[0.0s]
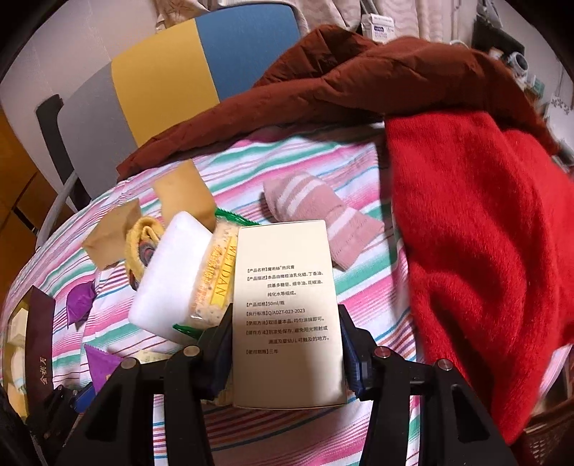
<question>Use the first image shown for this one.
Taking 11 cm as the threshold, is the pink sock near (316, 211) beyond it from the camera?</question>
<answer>yes</answer>
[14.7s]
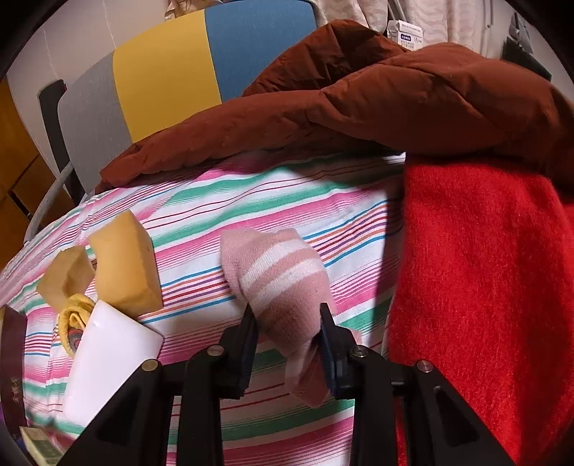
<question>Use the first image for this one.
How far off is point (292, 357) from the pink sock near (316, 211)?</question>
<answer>roughly 12 cm</answer>
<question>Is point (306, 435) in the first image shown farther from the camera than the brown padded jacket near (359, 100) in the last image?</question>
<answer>no</answer>
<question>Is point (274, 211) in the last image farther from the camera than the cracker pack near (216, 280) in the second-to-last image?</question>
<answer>yes</answer>
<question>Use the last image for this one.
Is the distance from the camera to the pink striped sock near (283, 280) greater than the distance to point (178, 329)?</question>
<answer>no</answer>
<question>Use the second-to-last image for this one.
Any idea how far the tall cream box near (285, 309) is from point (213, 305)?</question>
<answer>roughly 7 cm</answer>
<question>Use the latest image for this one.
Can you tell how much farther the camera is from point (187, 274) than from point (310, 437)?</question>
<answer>roughly 7 cm</answer>
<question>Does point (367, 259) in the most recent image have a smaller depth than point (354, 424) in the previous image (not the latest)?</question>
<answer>no</answer>
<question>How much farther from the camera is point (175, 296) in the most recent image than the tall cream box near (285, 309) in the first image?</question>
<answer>7 cm</answer>
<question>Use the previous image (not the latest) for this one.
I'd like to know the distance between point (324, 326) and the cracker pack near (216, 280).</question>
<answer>roughly 9 cm</answer>
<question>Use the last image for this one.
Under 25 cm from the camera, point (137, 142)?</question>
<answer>no</answer>
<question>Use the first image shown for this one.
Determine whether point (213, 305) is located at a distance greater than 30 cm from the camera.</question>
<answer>no</answer>
